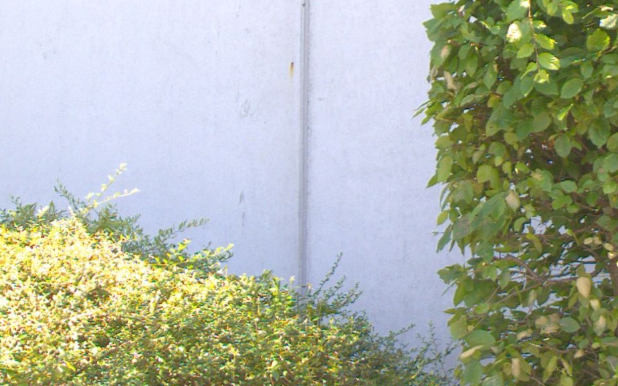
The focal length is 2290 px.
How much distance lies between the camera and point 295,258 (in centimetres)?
789

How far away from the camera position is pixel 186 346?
5593 millimetres

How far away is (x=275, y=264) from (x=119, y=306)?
2043 mm

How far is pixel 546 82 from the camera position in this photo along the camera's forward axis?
4.83 meters

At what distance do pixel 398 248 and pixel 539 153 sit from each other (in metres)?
2.79

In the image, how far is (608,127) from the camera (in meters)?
4.87

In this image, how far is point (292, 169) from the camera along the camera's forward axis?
25.8 feet

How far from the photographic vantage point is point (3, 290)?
578cm

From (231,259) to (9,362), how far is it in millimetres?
2570

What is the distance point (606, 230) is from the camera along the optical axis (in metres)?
4.94

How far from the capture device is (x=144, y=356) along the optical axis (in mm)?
5554

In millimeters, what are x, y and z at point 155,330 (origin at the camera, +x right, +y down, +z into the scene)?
(-377, 335, 5629)

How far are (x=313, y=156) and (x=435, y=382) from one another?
1.29m

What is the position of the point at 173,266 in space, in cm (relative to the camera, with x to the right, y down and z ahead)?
(-42, 22, 702)

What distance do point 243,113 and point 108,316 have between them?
2.22 metres

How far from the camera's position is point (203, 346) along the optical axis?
5628 mm

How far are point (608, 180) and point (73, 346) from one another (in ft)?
4.34

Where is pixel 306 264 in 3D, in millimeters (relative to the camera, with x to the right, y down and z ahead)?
(-9, 244, 7842)
